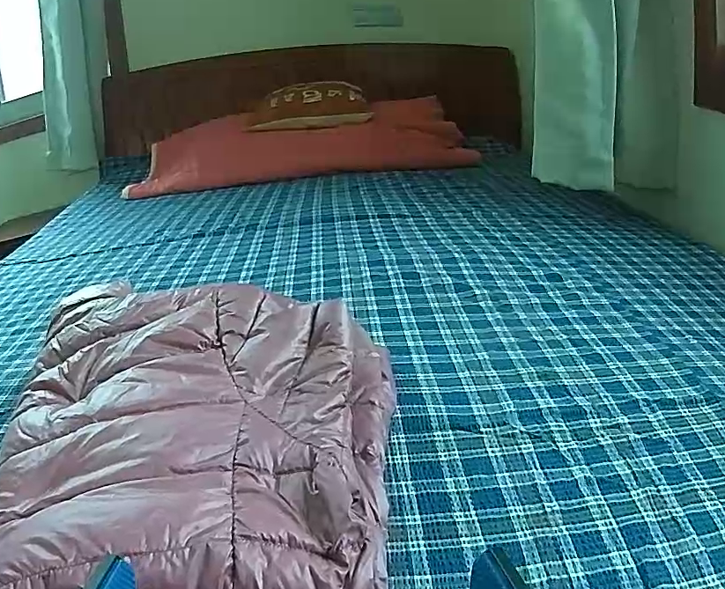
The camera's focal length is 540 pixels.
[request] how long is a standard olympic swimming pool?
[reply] an olympic swimming pool is 50 metres long.
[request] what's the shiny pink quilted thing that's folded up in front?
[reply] a puffer jacket
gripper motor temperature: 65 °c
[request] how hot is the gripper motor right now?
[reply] the gripper motor is at 65 °c.
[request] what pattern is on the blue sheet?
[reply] it has a plaid pattern with white lines crossing over the blue.
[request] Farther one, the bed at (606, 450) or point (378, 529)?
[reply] The bed at (606, 450)
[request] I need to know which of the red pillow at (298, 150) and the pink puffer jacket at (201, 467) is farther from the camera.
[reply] The red pillow
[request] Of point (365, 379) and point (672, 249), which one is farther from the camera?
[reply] Point (672, 249)
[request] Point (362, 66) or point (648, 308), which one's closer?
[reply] Point (648, 308)
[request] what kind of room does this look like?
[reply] a bedroom
